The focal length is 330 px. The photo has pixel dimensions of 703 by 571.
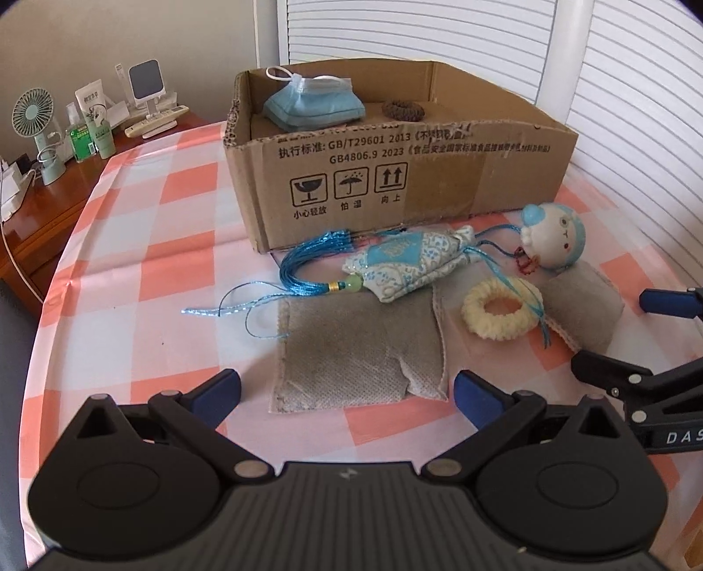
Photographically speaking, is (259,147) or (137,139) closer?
(259,147)

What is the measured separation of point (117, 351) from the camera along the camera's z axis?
0.157 metres

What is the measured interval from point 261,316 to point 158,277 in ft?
0.273

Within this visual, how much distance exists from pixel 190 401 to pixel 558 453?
10.8cm

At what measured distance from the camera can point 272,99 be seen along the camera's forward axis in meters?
0.303

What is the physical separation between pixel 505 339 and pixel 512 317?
12mm

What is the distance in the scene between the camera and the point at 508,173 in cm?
20.0

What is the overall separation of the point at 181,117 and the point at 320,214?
578mm

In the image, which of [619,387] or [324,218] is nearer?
[619,387]

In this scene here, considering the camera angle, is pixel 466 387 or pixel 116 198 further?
pixel 116 198

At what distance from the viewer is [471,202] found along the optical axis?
8.46 inches

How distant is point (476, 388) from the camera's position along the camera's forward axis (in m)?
0.113

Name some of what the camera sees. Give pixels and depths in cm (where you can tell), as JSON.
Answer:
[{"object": "open cardboard box", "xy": [396, 184], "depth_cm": 18.6}, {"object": "small fan", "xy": [32, 118]}, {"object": "wooden nightstand", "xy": [44, 207]}, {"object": "brown hair tie", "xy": [401, 110]}, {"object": "cream knitted ring", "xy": [500, 313]}, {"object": "blue patterned sachet", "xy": [406, 265], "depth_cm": 16.1}]

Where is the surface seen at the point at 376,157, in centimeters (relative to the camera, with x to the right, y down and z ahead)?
(1.6, -7.5, 16.8)

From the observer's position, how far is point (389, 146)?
165mm

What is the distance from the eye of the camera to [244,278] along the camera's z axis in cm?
19.3

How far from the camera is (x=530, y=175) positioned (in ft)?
0.675

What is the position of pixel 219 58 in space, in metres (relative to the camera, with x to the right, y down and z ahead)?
(-0.356, -0.657, 0.681)
